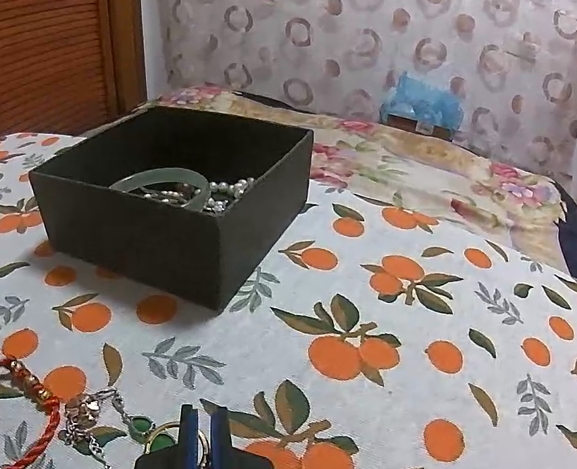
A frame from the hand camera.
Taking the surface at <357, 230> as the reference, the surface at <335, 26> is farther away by 158.0 cm.
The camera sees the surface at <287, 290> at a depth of 22.3 cm.
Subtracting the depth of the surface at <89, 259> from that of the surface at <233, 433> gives -7.6 cm.
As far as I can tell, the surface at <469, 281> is 24.9 cm from the camera.
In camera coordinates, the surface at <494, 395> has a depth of 17.8 cm.
